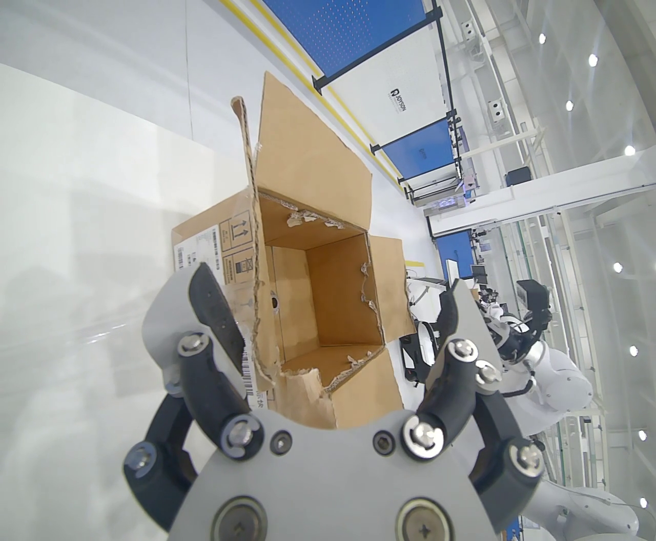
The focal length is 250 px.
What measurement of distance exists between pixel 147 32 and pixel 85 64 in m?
0.39

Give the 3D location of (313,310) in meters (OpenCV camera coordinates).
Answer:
(-0.045, 0.089, 0.552)

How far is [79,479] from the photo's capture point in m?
0.20

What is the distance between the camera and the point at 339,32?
5.958ft

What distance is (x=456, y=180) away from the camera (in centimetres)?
459.8

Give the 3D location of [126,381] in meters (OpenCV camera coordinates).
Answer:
(-0.222, 0.119, 0.249)

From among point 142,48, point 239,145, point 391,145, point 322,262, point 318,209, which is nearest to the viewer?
point 318,209

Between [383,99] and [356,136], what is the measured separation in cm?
55.2

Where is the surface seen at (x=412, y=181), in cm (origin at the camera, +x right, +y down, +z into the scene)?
(151.4, -171.7, 466.1)

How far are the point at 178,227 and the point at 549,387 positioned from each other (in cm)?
62.9

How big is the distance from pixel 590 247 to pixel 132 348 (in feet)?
23.21

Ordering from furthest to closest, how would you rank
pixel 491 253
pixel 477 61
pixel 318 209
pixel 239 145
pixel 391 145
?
1. pixel 491 253
2. pixel 477 61
3. pixel 391 145
4. pixel 239 145
5. pixel 318 209

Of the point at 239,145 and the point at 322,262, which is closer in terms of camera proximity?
the point at 322,262

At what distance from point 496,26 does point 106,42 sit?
21.882ft

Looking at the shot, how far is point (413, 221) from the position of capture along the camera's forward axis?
4948mm

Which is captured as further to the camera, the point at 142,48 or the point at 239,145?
the point at 239,145

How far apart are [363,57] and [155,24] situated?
168.3cm

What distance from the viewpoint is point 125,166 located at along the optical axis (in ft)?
0.95

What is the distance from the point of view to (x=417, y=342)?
2.88 m

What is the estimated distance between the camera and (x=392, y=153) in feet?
12.16

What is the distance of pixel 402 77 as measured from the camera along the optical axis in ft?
7.60

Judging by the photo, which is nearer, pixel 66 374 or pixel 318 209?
pixel 66 374

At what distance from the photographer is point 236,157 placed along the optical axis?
4.170 feet
